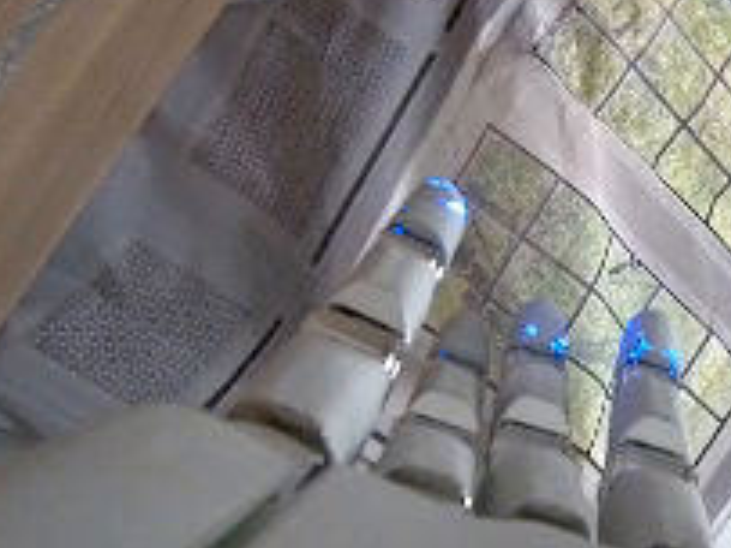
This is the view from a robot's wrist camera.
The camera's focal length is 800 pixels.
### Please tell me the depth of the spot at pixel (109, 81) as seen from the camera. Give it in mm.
591

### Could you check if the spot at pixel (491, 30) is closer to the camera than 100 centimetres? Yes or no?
yes

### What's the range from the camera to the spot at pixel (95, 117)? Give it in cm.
60.5

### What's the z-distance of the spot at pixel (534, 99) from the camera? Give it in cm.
65.1

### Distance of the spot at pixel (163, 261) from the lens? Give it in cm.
72.9

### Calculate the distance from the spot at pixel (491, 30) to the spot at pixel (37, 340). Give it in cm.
41.1

